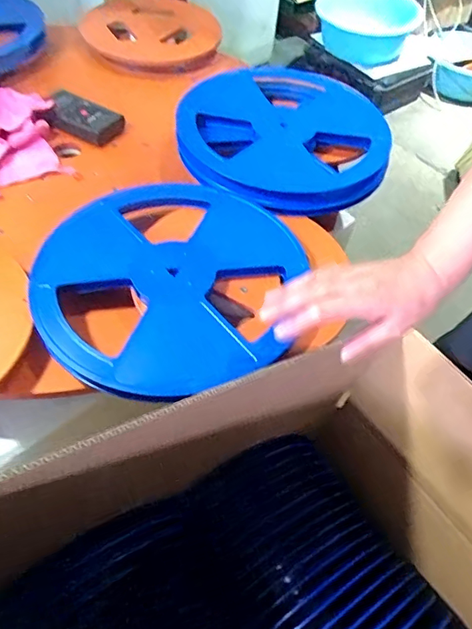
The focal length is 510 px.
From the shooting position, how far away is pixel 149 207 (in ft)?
2.294

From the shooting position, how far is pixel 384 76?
1662 mm

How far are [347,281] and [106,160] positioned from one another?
511 mm

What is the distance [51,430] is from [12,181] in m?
0.371

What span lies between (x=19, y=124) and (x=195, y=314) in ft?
1.492

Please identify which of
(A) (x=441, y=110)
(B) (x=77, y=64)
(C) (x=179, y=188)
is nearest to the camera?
(C) (x=179, y=188)

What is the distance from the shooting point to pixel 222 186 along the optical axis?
69.8 cm

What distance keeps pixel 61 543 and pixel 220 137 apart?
0.593 m

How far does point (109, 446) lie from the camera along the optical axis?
437 millimetres

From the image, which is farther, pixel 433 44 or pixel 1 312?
pixel 433 44

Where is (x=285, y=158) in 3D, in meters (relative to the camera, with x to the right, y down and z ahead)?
(0.073, -0.226, 0.741)

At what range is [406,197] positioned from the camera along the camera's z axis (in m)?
1.610

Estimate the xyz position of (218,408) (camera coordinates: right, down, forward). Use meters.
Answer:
(-0.018, 0.096, 0.515)

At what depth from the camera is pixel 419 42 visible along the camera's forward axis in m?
1.710

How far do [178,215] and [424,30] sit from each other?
4.899 ft

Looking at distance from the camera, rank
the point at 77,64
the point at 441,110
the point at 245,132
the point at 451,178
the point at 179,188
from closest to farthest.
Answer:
the point at 179,188, the point at 245,132, the point at 77,64, the point at 451,178, the point at 441,110

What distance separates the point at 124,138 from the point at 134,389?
488 mm

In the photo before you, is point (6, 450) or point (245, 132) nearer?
point (6, 450)

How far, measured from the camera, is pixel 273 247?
0.644 meters

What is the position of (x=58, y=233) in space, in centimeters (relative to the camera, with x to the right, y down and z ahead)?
(-21.6, -9.9, 62.0)

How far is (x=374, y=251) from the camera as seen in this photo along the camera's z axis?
5.336ft

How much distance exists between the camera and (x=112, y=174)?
81.4 centimetres

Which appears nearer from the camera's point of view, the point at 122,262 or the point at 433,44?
the point at 122,262
